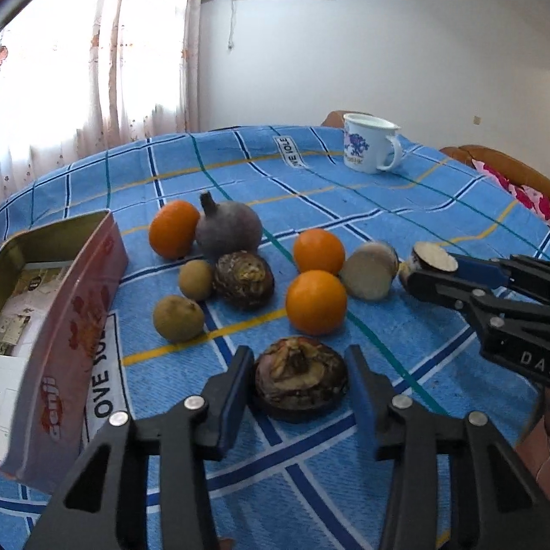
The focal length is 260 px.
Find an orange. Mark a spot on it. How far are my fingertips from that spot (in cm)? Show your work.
Where the fingertips would meet: at (297, 354), depth ≈ 13.1 cm
Orange: at (316, 297), depth ≈ 13.4 cm
Ahead = object depth - fingertip depth = 13.4 - 13.1 = 0.3 cm
Right of the fingertips ≈ 1.0 cm
Down from the fingertips ≈ -2.9 cm
Total distance = √(ahead² + right² + down²) = √(0.3² + 1.0² + (-2.9)²) = 3.1 cm
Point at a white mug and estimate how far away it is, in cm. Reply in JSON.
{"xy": [368, 135], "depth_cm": 36.9}
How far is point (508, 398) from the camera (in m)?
0.110
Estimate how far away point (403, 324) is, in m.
0.155
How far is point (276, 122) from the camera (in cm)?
211.2
